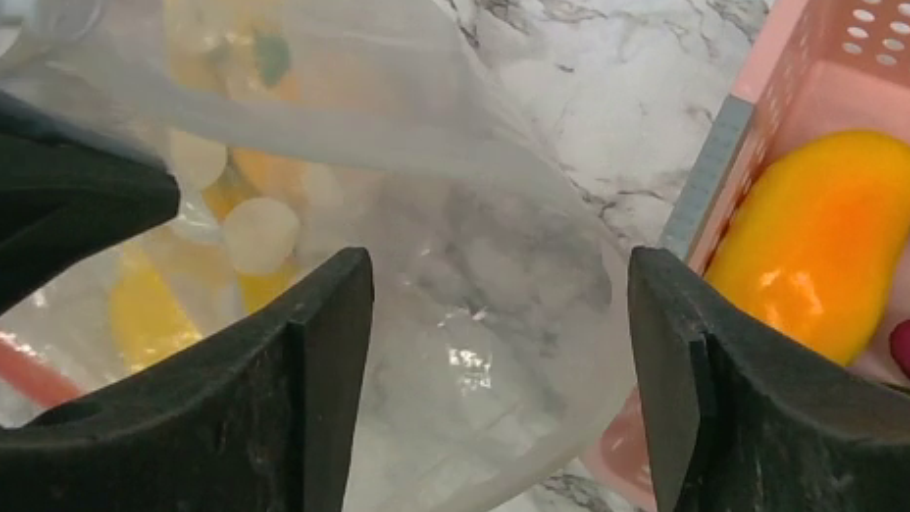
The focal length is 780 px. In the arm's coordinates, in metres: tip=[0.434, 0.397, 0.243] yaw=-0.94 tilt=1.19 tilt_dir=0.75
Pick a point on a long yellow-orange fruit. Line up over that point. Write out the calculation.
Long yellow-orange fruit: pixel (808, 252)
Spot straight below the gripper: (643, 339)
Gap right in the picture: about 0.071 m
Gap up in the picture: about 0.026 m
Picture right, in the arm's axes = (cos(yaw), sin(yaw)) = (cos(-0.94), sin(-0.94)) = (0.590, -0.808)
Picture up, in the arm's axes = (-sin(yaw), cos(yaw)) = (0.808, 0.590)
Move = gap right * picture right + gap up * picture up = 0.071 * (0.590, -0.808) + 0.026 * (0.808, 0.590) = (0.063, -0.042) m
Goal = tip + move = (0.434, 0.397) + (0.063, -0.042) = (0.497, 0.355) m
Distance to move = sqrt(0.063^2 + (-0.042)^2) = 0.076 m
Lined up before the move (within 0.02 m)? 0.076 >= 0.02, so no
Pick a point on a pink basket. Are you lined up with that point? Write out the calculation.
Pink basket: pixel (905, 55)
Spot straight below the gripper: (643, 339)
Gap right in the picture: about 0.119 m
Gap up in the picture: about 0.109 m
Picture right, in the arm's axes = (cos(yaw), sin(yaw)) = (cos(-0.94), sin(-0.94)) = (0.590, -0.808)
Picture up, in the arm's axes = (-sin(yaw), cos(yaw)) = (0.808, 0.590)
Move = gap right * picture right + gap up * picture up = 0.119 * (0.590, -0.808) + 0.109 * (0.808, 0.590) = (0.158, -0.032) m
Goal = tip + move = (0.434, 0.397) + (0.158, -0.032) = (0.592, 0.365) m
Distance to move = sqrt(0.158^2 + (-0.032)^2) = 0.161 m
Lined up (within 0.02 m)? 0.161 >= 0.02, so no
